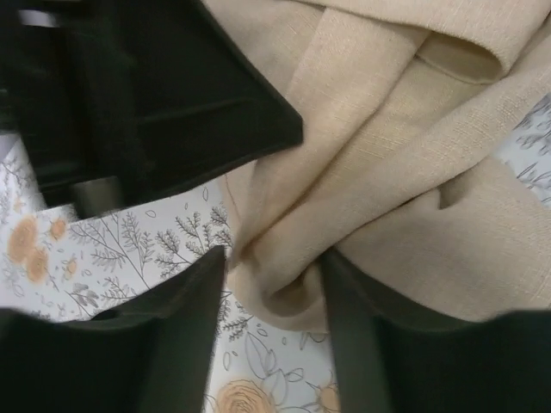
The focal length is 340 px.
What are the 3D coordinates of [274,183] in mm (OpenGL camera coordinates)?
(-1, 12, -148)

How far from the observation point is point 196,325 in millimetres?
102

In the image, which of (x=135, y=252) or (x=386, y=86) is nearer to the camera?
(x=386, y=86)

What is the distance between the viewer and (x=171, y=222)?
240 millimetres

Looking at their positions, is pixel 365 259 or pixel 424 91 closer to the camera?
pixel 365 259

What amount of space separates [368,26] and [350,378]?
142mm

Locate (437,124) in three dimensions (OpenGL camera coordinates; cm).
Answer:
(6.3, 3.3, -13.0)

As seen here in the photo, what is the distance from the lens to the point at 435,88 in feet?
0.53

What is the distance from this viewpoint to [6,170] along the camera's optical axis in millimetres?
370

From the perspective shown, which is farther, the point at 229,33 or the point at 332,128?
the point at 229,33

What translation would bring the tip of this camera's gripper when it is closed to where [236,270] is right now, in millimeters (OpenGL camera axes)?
(-19, -12, -24)

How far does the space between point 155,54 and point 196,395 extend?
101 millimetres

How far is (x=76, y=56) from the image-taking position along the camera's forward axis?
7.4 cm

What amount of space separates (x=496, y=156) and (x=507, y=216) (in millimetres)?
56

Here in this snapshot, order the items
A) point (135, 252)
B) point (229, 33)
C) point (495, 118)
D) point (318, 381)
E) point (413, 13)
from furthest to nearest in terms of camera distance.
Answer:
point (135, 252)
point (229, 33)
point (318, 381)
point (413, 13)
point (495, 118)

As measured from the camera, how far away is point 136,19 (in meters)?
0.09

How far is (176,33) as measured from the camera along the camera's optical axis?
3.85 inches

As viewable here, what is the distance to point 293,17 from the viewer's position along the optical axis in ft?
0.56

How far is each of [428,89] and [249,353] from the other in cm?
16.7

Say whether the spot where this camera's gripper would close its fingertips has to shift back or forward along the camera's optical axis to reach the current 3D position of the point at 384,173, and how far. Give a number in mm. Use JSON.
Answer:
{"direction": "back", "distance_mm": 20}

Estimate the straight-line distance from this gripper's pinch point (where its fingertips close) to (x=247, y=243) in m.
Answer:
0.02

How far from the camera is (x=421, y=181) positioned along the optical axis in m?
0.12

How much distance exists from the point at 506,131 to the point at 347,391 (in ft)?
0.35

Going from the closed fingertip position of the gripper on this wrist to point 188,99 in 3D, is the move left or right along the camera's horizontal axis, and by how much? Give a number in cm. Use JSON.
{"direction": "left", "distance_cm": 2.6}

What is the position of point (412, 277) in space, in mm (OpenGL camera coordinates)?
(51, -25, -125)

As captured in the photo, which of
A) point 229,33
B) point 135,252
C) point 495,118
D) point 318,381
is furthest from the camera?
point 135,252
